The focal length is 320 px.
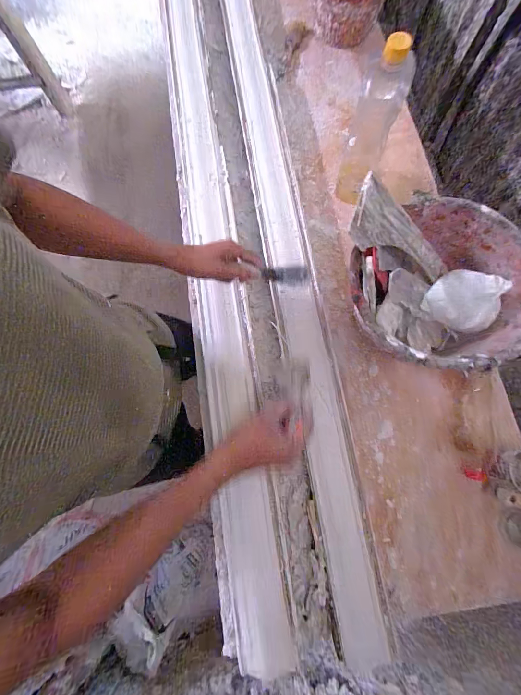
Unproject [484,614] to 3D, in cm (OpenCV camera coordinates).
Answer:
(55.8, 65.3, 83.3)

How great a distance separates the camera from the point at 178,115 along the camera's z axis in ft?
2.41

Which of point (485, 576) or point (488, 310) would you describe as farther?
point (485, 576)

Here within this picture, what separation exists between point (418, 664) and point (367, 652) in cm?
36.1

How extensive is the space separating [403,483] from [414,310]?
32.4cm

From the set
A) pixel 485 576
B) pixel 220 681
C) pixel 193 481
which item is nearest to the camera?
pixel 193 481

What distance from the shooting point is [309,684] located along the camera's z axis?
2.463 feet

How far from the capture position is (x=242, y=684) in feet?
2.96

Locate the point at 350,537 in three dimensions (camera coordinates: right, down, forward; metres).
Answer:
(0.149, 0.305, 0.543)

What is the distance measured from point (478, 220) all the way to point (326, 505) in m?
0.54

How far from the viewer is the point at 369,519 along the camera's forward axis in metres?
0.57

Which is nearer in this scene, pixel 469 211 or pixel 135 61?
pixel 469 211

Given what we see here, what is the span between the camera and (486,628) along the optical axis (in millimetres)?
800

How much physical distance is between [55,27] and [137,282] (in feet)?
6.97

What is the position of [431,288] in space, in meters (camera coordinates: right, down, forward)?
(0.287, -0.103, 0.517)

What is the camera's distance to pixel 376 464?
24.16 inches

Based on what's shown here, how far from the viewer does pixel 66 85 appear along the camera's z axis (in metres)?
1.74

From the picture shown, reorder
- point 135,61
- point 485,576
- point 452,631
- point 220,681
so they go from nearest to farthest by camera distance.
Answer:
point 485,576, point 452,631, point 220,681, point 135,61

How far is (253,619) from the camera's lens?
0.55 m

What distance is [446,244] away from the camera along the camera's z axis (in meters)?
0.56

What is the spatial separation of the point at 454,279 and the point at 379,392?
0.823 ft

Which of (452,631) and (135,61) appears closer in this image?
(452,631)

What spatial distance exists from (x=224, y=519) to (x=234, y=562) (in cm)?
6.6
